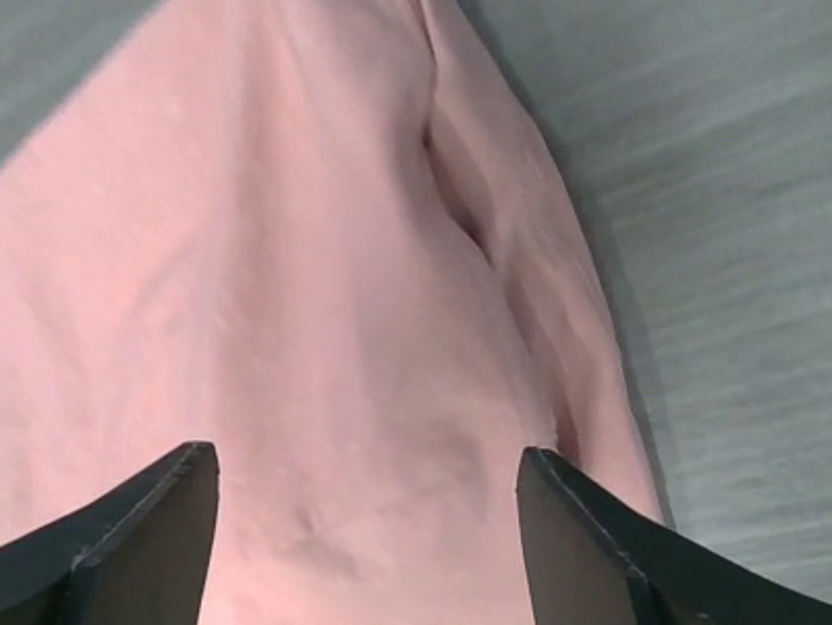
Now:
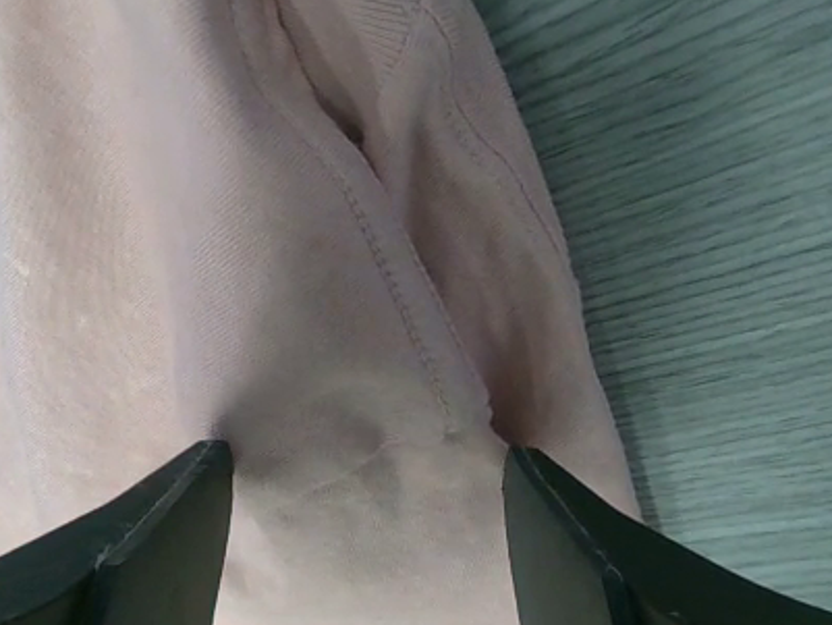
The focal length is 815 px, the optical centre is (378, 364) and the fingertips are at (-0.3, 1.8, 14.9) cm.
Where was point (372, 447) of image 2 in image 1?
[470, 456]
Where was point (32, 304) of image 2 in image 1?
[224, 349]
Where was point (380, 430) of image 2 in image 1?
[477, 443]
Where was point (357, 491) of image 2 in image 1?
[457, 490]
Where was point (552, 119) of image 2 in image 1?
[604, 234]
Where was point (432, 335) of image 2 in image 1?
[519, 378]
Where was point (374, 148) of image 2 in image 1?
[487, 245]
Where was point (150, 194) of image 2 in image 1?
[325, 272]
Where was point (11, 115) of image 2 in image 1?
[231, 215]
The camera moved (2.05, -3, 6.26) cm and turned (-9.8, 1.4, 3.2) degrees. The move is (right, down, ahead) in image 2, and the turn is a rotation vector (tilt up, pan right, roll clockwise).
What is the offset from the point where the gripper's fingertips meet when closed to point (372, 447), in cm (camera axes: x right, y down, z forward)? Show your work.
Match in image 1: (470, 456)
Lens distortion: small
Corrected for the turn = (470, 456) rotated by (9.8, -1.4, -3.2) degrees = (451, 311)
Shift in y = 311 − 447 = -136 px
Pixels from centre = 311 − 364 = -53 px
Depth = (focal length × move down − pixels from centre × move ahead) / shift = (815 × (-3) − (-53) × 6.26) / (-136) = (-2445 − (-331.78)) / (-136) = -2113.22 / (-136) = 15.5 cm
Right of the camera = (x − centre x) × depth / focal length = (372 − 378) × 15.5 / 815 = -0.1 cm
Down from the camera = (y − centre y) × depth / focal length = (447 − 364) × 15.5 / 815 = 1.6 cm
Offset = (right, down, depth) − fingertips = (-0.1, 1.6, 15.5) − (-0.3, 1.8, 14.9) = (0.2, -0.2, 0.6) cm
Would the fingertips close on that exact spot? maybe
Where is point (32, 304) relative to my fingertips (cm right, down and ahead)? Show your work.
Match in image 1: (224, 349)
Lens distortion: small
Corrected for the turn = (224, 349) rotated by (9.8, -1.4, -3.2) degrees = (196, 217)
Shift in x = 196 − 32 = 164 px
Pixels from centre = 196 − 378 = -182 px
Depth = (focal length × move right − pixels from centre × move ahead) / shift = (815 × 2.05 − (-182) × 6.26) / 164 = (1670.75 − (-1139.32)) / 164 = 2810.07 / 164 = 17.1 cm
Right of the camera = (x − centre x) × depth / focal length = (32 − 378) × 17.1 / 815 = -7.3 cm
Down from the camera = (y − centre y) × depth / focal length = (304 − 364) × 17.1 / 815 = -1.3 cm
Offset = (right, down, depth) − fingertips = (-7.3, -1.3, 17.1) − (-0.3, 1.8, 14.9) = (-7.0, -3.1, 2.2) cm
Would the fingertips close on that exact spot? no
